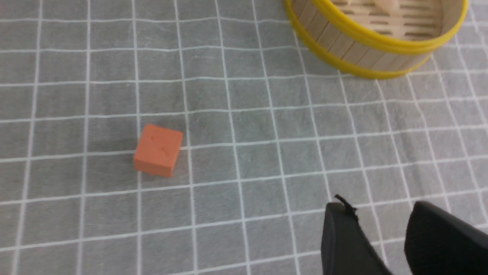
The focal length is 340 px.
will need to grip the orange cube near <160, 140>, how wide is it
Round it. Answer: Maybe 4 cm.
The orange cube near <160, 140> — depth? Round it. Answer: Roughly 32 cm from the viewpoint.
